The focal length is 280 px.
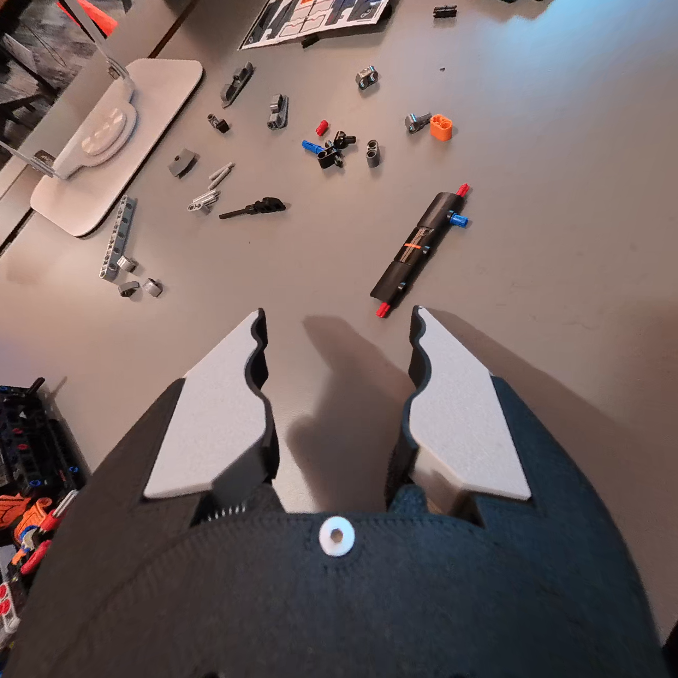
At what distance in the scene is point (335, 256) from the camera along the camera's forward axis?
180 mm

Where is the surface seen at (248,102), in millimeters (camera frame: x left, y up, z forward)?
(83, 215, 259)

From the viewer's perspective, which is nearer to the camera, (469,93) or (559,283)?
(559,283)

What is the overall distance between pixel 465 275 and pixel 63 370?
0.31 m

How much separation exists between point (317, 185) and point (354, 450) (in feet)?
0.58

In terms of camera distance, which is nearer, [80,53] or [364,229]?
[364,229]

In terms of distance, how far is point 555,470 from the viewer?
0.06 metres

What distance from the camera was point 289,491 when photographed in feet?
0.48

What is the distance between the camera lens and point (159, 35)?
367 millimetres

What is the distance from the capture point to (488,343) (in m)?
0.14

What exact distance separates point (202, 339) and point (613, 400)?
22.2 cm

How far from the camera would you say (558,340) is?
5.01 inches

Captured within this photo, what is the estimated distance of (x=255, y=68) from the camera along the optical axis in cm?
27.1

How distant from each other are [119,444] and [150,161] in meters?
0.33

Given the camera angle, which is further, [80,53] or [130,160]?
[80,53]

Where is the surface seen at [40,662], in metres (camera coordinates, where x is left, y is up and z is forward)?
(0.042, -0.045, 0.040)

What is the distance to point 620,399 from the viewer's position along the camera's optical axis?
0.374ft

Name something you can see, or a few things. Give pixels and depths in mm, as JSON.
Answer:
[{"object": "sticker sheet", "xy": [315, 22], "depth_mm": 248}, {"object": "rod assembly", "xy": [418, 251], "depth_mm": 154}, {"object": "parts tray", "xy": [28, 458], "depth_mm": 187}]
